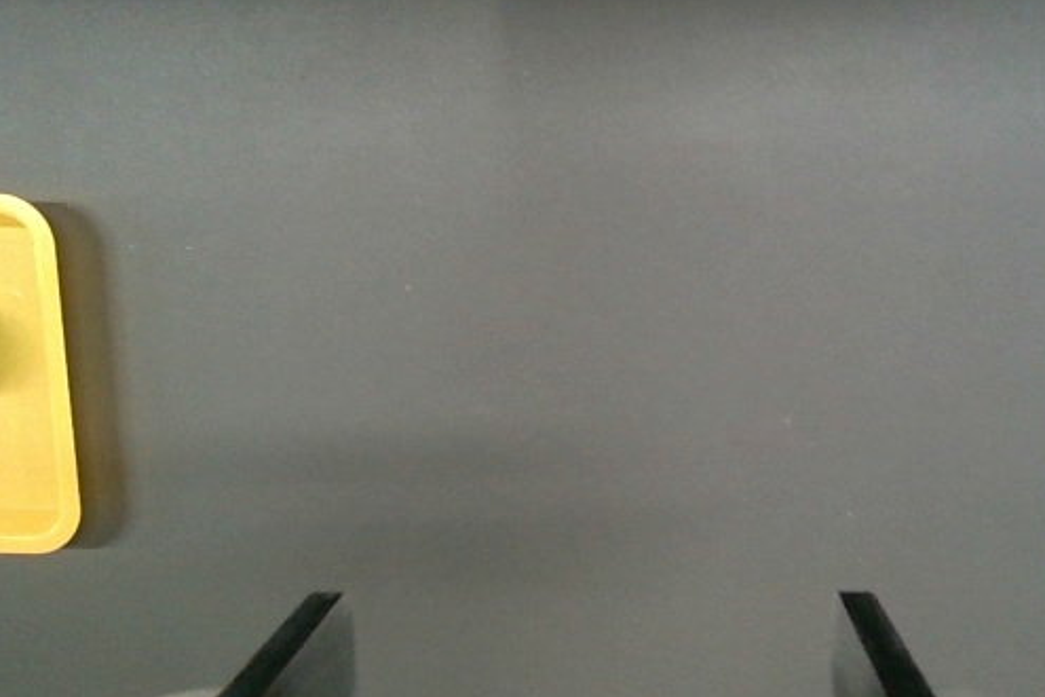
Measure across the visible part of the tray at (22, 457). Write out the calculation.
True size ≈ 26.6 cm
Opposite edges: (16, 197), (16, 554)
Size in pixels = 554 - 197 = 357 px
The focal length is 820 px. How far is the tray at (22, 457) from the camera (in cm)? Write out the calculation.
Depth = focal length * true size / size in pixels = 820 * 26.6 / 357 = 61.1 cm
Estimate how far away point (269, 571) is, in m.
0.627
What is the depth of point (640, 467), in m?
0.605
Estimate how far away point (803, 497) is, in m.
0.604
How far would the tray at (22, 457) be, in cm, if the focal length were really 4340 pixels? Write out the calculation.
Depth = focal length * true size / size in pixels = 4340 * 26.6 / 357 = 323.4 cm
